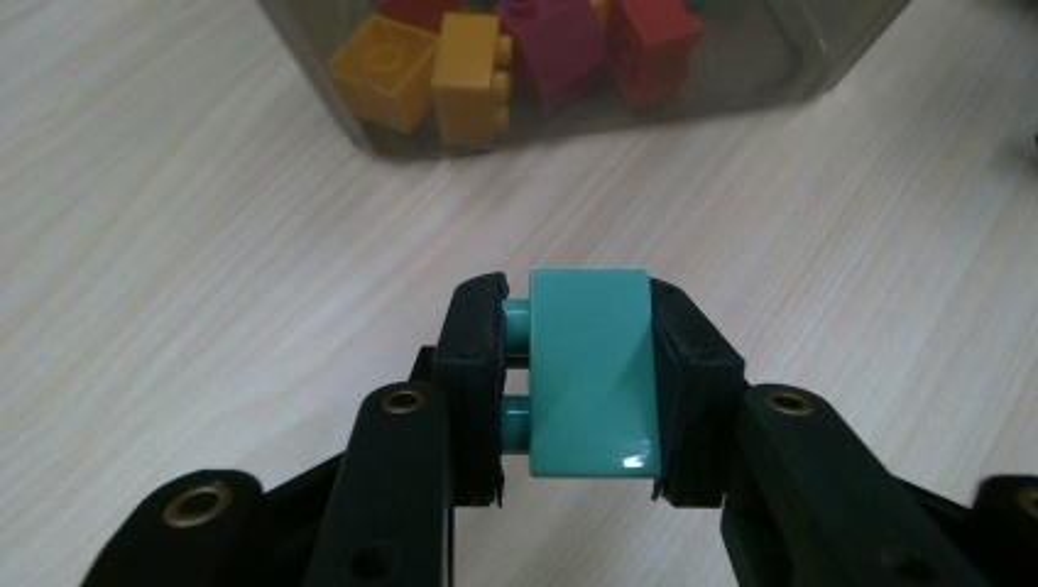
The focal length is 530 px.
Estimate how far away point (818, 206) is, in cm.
19.0
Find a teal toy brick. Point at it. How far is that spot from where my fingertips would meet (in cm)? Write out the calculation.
Where the fingertips would meet: pixel (564, 329), depth ≈ 11.4 cm
Teal toy brick: pixel (593, 368), depth ≈ 8.8 cm
Ahead = object depth - fingertip depth = 8.8 - 11.4 = -2.6 cm
Right of the fingertips ≈ 0.3 cm
Down from the fingertips ≈ 0.5 cm
Total distance = √(ahead² + right² + down²) = √((-2.6)² + 0.3² + 0.5²) = 2.7 cm
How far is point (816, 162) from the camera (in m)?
0.20
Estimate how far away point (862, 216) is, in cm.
18.8
